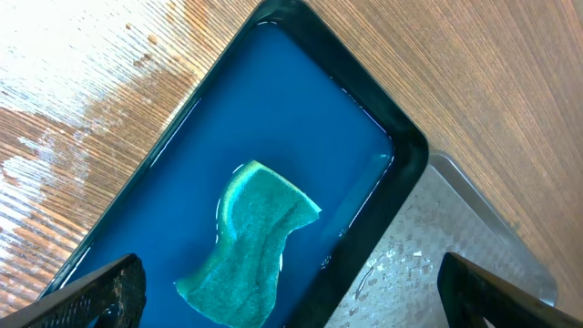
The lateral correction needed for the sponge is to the left.
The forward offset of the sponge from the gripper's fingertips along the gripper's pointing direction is 10.6 cm.
